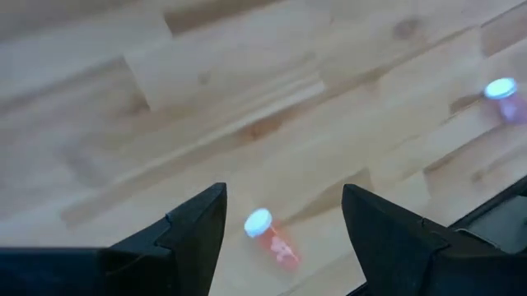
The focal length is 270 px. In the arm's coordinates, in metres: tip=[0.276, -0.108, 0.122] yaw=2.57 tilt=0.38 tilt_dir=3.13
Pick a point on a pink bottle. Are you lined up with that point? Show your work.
Pink bottle: pixel (502, 94)
Spot straight below the gripper: (227, 150)
Offset right in the image: about 0.317 m
Offset up in the image: about 0.052 m
Image right, in the arm's axes = (cos(yaw), sin(yaw)) = (cos(2.57), sin(2.57)) = (-0.841, 0.541)
Image up, in the arm's axes = (-sin(yaw), cos(yaw)) = (-0.541, -0.841)
Move = offset right * image right + offset up * image up = 0.317 * (-0.841, 0.541) + 0.052 * (-0.541, -0.841) = (-0.295, 0.128) m
Target = tip + move = (0.276, -0.108) + (-0.295, 0.128) = (-0.019, 0.020) m
Length of the move = sqrt((-0.295)^2 + 0.128^2) = 0.322 m
Lined up (within 0.02 m)? 0.322 >= 0.02, so no
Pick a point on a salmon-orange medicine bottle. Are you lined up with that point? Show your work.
Salmon-orange medicine bottle: pixel (260, 227)
Spot straight below the gripper: (227, 150)
Offset right in the image: about 0.027 m
Offset up in the image: about -0.074 m
Image right, in the arm's axes = (cos(yaw), sin(yaw)) = (cos(2.57), sin(2.57)) = (-0.841, 0.541)
Image up, in the arm's axes = (-sin(yaw), cos(yaw)) = (-0.541, -0.841)
Move = offset right * image right + offset up * image up = 0.027 * (-0.841, 0.541) + (-0.074) * (-0.541, -0.841) = (0.017, 0.077) m
Target = tip + move = (0.276, -0.108) + (0.017, 0.077) = (0.293, -0.031) m
Length of the move = sqrt(0.017^2 + 0.077^2) = 0.079 m
Lined up (within 0.02 m)? 0.079 >= 0.02, so no
